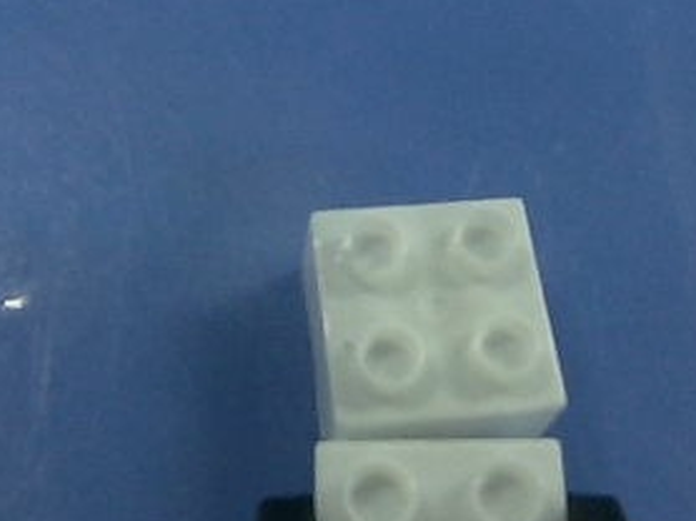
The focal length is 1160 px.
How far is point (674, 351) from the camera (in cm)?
18.5
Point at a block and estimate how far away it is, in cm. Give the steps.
Pixel: (429, 314)
Edges: (310, 332), (547, 315)
Span in the image = sqrt((547 - 310)**2 + (332 - 315)**2) = 238 px
True span ~ 3.3 cm
Distance from the camera = focal length * true span / span in the image = 1160 * 3.3 / 238 = 16.1 cm
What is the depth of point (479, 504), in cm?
14.4
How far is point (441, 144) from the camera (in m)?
0.20
